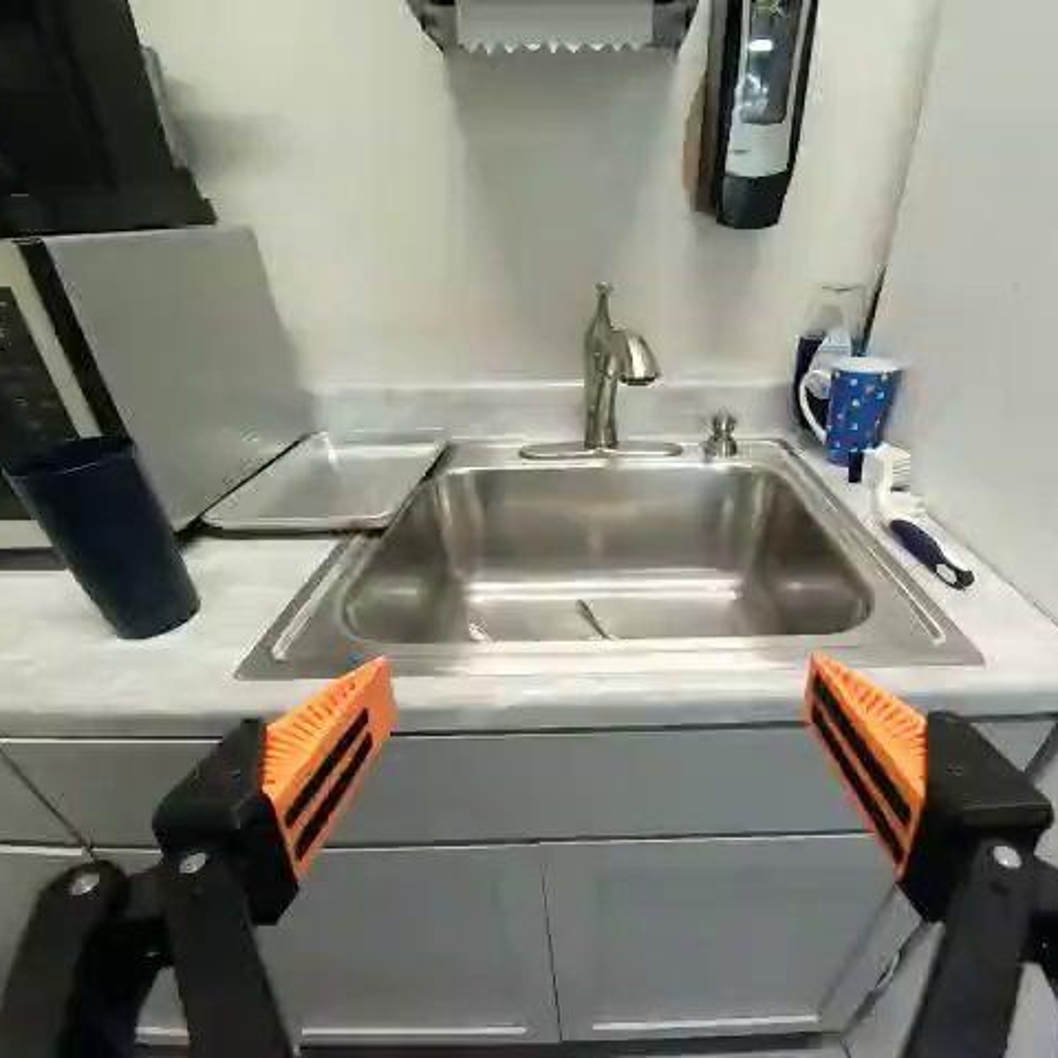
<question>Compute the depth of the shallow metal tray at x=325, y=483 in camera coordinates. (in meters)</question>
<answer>0.761 m</answer>
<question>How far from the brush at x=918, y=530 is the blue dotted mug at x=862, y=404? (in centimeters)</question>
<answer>24.1 cm</answer>
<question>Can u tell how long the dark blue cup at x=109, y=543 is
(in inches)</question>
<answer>7.1 in</answer>
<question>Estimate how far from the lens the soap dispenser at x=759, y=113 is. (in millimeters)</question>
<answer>645 mm</answer>
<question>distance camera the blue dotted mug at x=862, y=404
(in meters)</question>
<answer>0.738 m</answer>
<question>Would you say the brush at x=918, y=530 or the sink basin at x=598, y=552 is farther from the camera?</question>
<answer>the sink basin</answer>
